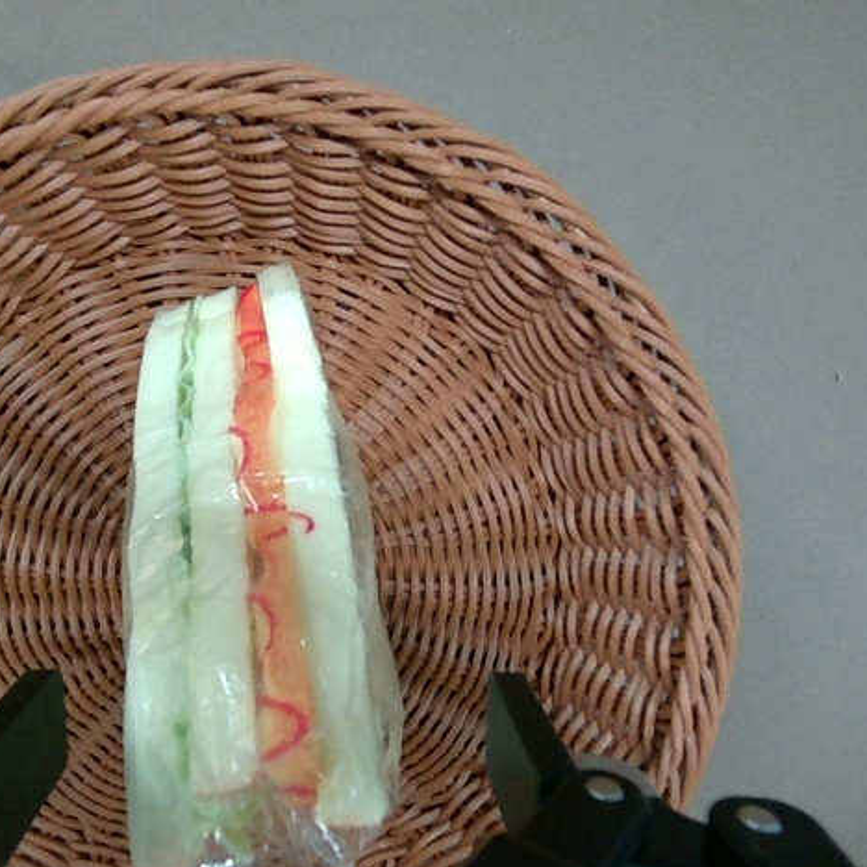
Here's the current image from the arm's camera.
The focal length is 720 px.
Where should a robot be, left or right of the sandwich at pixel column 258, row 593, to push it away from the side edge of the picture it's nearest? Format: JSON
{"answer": "left"}
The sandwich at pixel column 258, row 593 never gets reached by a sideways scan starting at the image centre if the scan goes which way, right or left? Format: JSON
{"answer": "right"}
